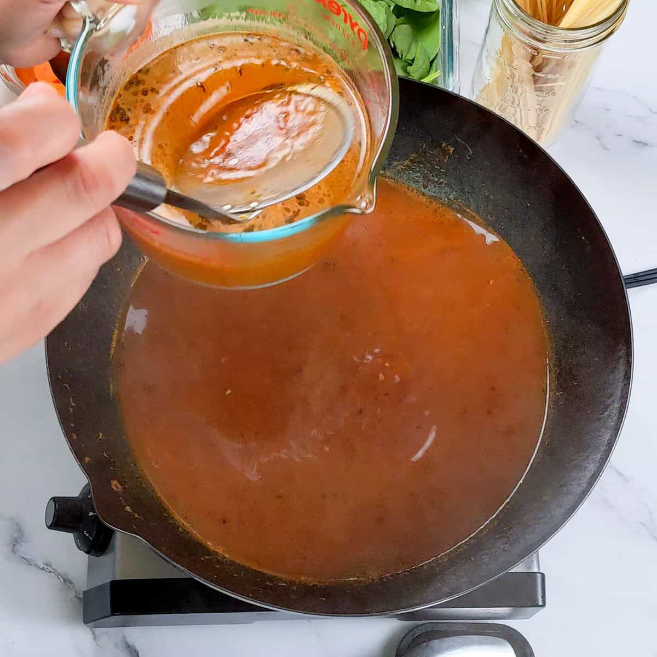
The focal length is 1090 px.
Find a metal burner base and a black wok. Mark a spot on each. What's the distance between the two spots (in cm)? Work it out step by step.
Metal burner base: pixel (194, 602), depth ~ 60.9 cm
Black wok: pixel (575, 364), depth ~ 66.3 cm
Gap in the image plane ~ 26.1 cm
Depth gap = 66.3 - 60.9 = 5.4 cm
Straight-line distance = sqrt(gap in the image plane**2 + depth gap**2) = sqrt(26.1**2 + 5.4**2) = 26.7 cm
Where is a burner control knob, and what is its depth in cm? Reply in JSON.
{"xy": [79, 522], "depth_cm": 60.5}
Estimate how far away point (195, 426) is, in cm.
64.8
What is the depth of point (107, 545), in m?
0.61
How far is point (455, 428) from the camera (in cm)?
65.0
